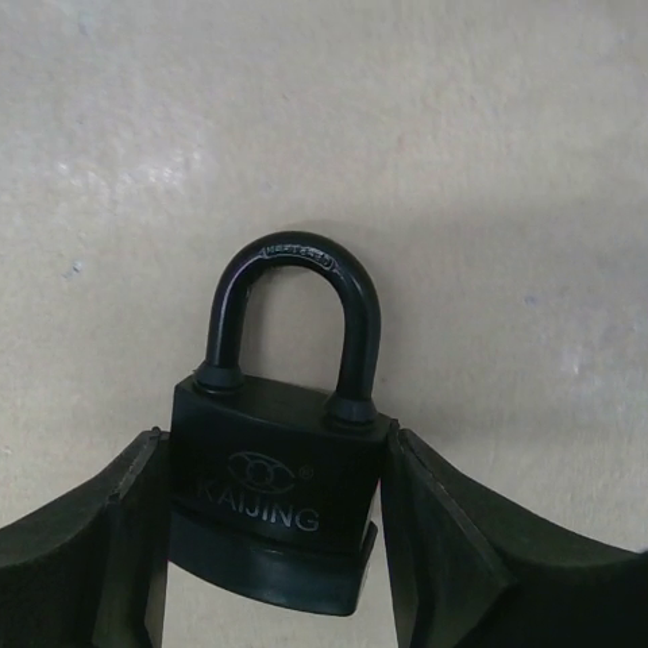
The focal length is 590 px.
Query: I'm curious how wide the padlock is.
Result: 5.0cm
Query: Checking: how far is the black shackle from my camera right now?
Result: 13.6cm
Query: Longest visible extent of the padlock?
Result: 8.5cm
